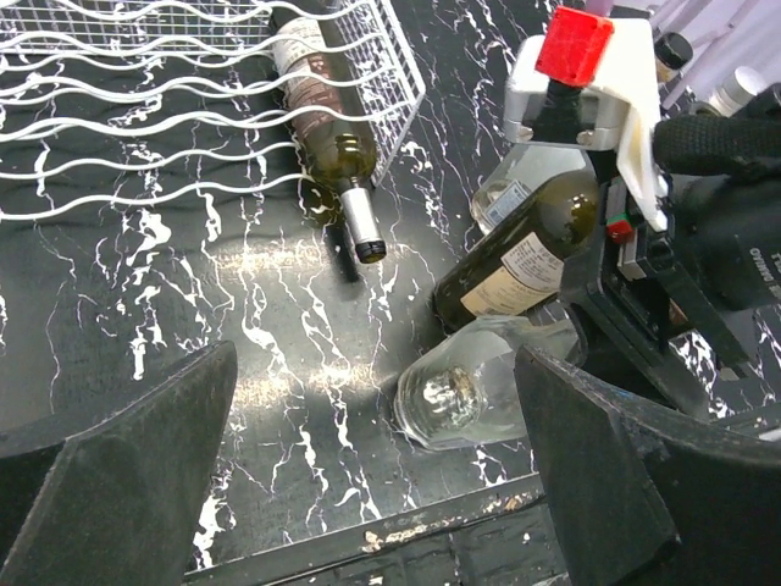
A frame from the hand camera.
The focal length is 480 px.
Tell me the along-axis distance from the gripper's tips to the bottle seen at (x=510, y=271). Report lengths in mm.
179 mm along the approach axis.
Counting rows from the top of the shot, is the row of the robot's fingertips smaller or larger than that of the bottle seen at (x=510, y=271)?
The row number is larger for the robot's fingertips.
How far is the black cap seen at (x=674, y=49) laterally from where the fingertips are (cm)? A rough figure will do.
About 22 cm to the right, I think.
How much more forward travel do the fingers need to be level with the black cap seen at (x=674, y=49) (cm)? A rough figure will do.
Approx. 28 cm.
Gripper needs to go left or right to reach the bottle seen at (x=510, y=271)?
The bottle seen at (x=510, y=271)? right.
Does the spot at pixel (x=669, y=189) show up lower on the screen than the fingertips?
No.
